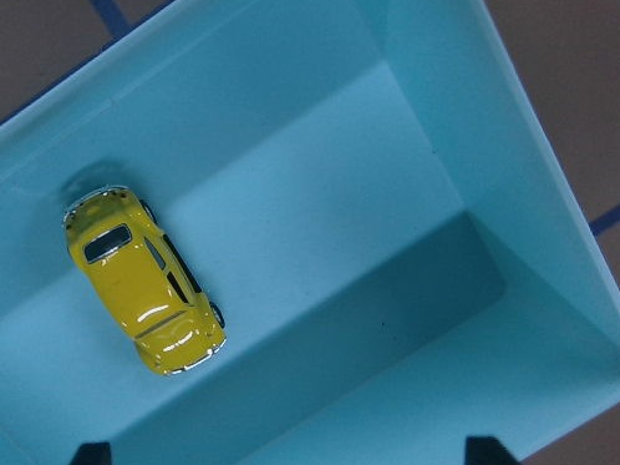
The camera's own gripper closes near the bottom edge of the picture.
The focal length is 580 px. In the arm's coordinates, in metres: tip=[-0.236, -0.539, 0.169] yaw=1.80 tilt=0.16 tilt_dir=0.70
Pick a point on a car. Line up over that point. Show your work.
Car: at (141, 277)
Where the gripper would land: (242, 281)
Error right in the picture ≈ -0.051 m
Error up in the picture ≈ 0.015 m
Picture right, in the arm's axes = (cos(yaw), sin(yaw)) = (cos(1.80), sin(1.80)) = (-0.227, 0.974)
Picture up, in the arm's axes = (-sin(yaw), cos(yaw)) = (-0.974, -0.227)
Move = error right × picture right + error up × picture up = -0.051 × (-0.227, 0.974) + 0.015 × (-0.974, -0.227) = (-0.003, -0.053) m
Target = tip + move = (-0.236, -0.539) + (-0.003, -0.053) = (-0.239, -0.592) m
Distance to move = √((-0.003)² + (-0.053)²) = 0.053 m
Lined up to begin with (within 0.02 m)? 0.053 ≥ 0.02, so no
